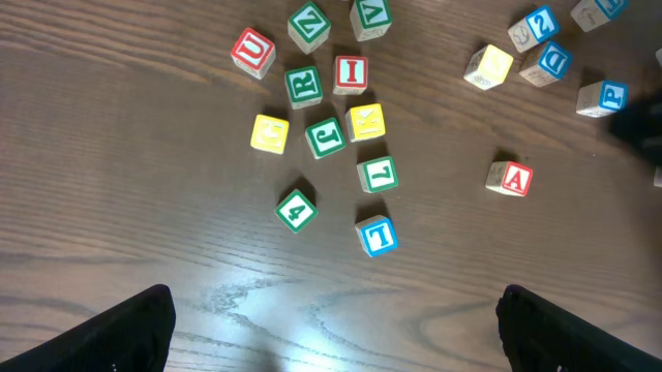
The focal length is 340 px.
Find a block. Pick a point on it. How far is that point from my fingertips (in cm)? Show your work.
Where the fingertips would meet: pixel (330, 305), depth ≈ 9.5 cm
Block: pixel (509, 178), depth ≈ 34.1 cm
Forward = object depth − fingertip depth = 34.1 − 9.5 = 24.6 cm
Right of the fingertips ≈ 18.0 cm
Down from the fingertips ≈ -4.2 cm
Straight-line distance = √(forward² + right² + down²) = √(24.6² + 18.0² + (-4.2)²) = 30.8 cm
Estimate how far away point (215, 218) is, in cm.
33.4
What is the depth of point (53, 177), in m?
0.314
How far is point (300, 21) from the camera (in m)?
0.309
